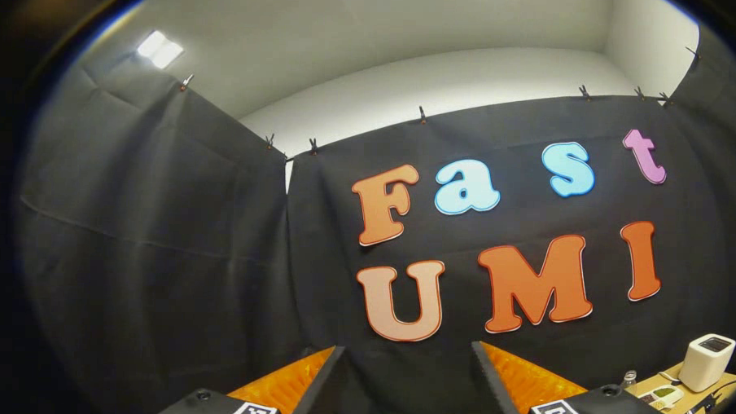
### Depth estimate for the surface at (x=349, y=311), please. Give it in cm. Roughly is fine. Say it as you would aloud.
Seventy-eight centimetres.

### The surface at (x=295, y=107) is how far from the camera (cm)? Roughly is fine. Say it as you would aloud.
Two hundred thirty-eight centimetres.

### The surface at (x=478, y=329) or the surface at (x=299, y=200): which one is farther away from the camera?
The surface at (x=299, y=200).

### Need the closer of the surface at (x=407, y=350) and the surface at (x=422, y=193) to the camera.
The surface at (x=407, y=350).

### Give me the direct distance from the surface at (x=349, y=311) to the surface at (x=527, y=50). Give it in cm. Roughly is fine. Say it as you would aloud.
Two hundred seventy-four centimetres.

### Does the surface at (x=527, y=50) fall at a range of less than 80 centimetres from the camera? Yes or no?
No.

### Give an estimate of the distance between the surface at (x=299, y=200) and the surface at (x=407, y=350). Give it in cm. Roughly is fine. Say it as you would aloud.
Seventy-five centimetres.

